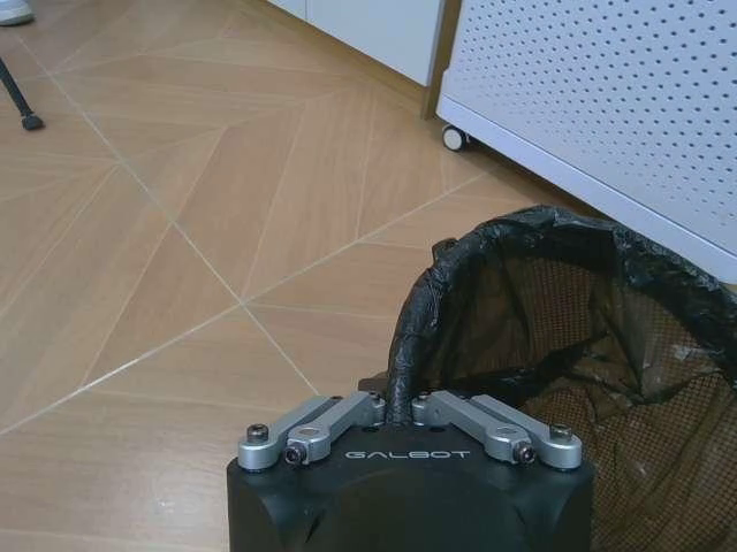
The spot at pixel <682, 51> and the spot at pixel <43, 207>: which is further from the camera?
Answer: The spot at pixel <43, 207>
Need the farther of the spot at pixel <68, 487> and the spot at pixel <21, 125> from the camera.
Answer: The spot at pixel <21, 125>
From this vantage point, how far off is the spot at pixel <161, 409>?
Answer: About 0.501 m
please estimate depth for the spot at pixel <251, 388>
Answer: About 0.526 m
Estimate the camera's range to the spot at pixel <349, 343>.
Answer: About 0.577 m
